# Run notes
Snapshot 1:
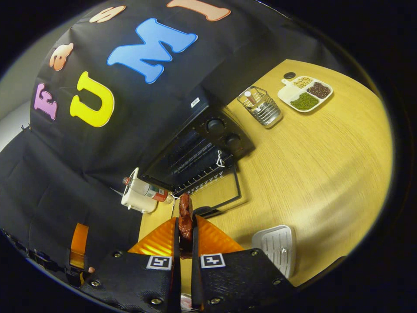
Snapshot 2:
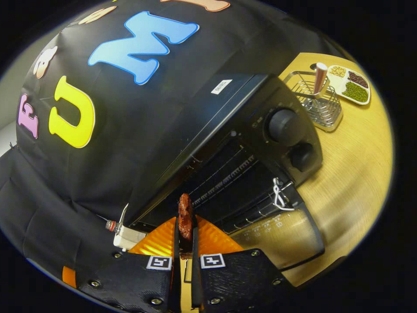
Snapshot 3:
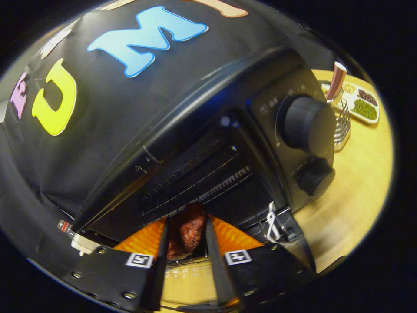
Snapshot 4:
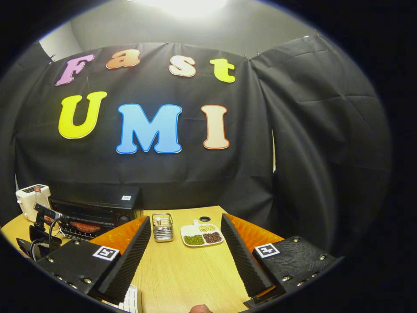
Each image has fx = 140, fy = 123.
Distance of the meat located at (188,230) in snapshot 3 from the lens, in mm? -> The depth is 114mm.
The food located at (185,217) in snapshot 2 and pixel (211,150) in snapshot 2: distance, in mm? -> That's roughly 72mm.
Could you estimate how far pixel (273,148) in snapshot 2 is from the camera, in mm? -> It's about 134mm away.
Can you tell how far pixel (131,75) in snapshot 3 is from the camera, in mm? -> The depth is 307mm.
